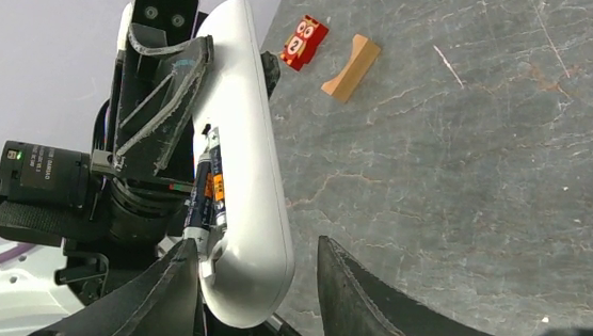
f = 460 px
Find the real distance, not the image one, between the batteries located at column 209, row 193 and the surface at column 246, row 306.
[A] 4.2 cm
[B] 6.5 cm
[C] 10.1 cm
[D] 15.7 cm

A

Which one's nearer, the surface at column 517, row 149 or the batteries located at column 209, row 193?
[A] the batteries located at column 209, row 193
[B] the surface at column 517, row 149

A

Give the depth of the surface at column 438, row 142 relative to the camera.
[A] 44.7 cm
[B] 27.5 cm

A

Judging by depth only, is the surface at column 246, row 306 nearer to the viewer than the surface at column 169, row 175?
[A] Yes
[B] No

A

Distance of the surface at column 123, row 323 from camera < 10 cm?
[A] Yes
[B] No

A

